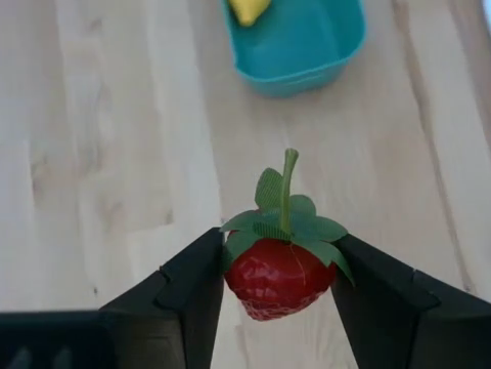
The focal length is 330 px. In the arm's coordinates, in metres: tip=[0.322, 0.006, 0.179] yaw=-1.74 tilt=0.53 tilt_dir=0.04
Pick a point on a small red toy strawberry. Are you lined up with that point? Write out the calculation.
Small red toy strawberry: at (282, 259)
Where the gripper would land: (278, 245)
Offset right in the picture ≈ 0.001 m
Offset up in the picture ≈ -0.003 m
Picture right, in the arm's axes = (cos(yaw), sin(yaw)) = (cos(-1.74), sin(-1.74)) = (-0.168, -0.986)
Picture up, in the arm's axes = (-sin(yaw), cos(yaw)) = (0.986, -0.168)
Move = offset right × picture right + offset up × picture up = 0.001 × (-0.168, -0.986) + (-0.003) × (0.986, -0.168) = (-0.003, 0.000) m
New position = tip + move = (0.322, 0.006) + (-0.003, 0.000) = (0.319, 0.006) m
Length of the move = √((-0.003)² + 0.000²) = 0.003 m
Lined up (within 0.02 m)? 0.003 < 0.02, so yes
